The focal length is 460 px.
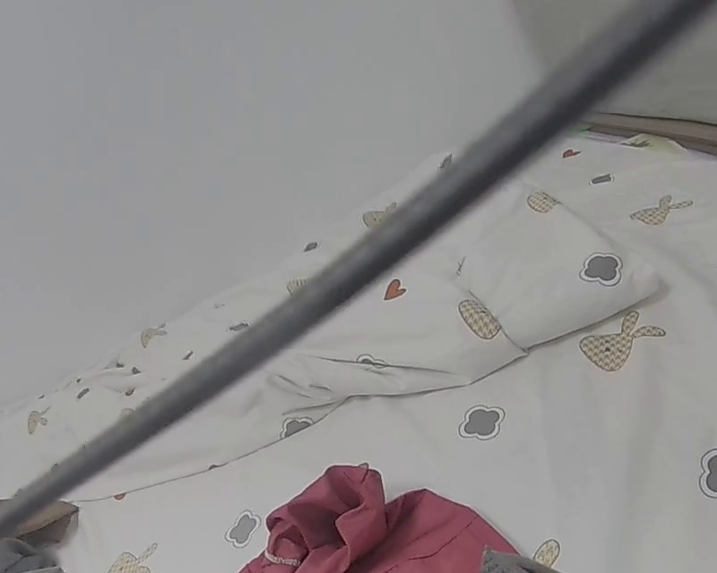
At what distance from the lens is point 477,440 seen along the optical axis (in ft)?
1.419

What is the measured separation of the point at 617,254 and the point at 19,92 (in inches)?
45.42

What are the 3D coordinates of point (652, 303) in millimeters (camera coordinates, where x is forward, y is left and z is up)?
(465, -315, -12)

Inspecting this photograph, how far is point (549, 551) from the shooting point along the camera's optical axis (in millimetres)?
303

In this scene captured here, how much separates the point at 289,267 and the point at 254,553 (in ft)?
1.963

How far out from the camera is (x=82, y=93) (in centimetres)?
87.3

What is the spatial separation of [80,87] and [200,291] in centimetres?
54.4

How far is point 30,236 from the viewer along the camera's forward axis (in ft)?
3.102

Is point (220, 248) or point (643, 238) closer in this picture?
point (643, 238)

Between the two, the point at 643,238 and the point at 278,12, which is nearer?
the point at 643,238

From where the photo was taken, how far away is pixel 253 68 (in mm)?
941

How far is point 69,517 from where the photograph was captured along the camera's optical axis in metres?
0.615

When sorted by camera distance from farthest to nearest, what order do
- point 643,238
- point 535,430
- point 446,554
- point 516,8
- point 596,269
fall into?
point 516,8 > point 643,238 > point 596,269 > point 535,430 > point 446,554

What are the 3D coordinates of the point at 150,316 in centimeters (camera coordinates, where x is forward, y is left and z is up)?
(105.8, 50.7, -6.7)

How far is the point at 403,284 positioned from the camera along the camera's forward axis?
0.647 m

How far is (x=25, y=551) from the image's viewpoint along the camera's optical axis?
49.7 centimetres

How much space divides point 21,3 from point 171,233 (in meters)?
0.635

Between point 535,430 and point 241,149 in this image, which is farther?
point 241,149

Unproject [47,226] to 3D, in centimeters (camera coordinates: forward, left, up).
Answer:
(94.6, 72.7, 16.1)

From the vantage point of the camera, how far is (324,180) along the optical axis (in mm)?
1041

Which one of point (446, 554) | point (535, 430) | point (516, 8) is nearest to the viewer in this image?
point (446, 554)

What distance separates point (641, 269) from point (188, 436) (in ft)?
2.003

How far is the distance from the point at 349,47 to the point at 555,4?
1.452 ft
